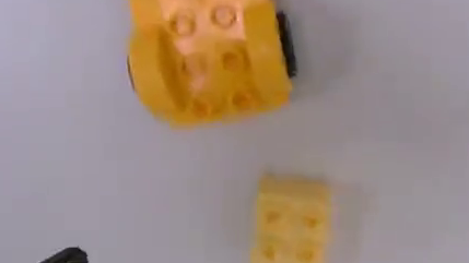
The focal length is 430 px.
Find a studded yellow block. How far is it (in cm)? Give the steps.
Pixel: (292, 226)
Opposite edges: (256, 221), (330, 229)
Size in pixels = √((330 − 256)² + (229 − 221)²) = 74 px
True size ≈ 3.2 cm
Depth = focal length × true size ÷ size in pixels = 430 × 3.2 ÷ 74 = 18.6 cm
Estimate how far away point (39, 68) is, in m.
0.184
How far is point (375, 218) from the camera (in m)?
0.202
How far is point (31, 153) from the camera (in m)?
0.196
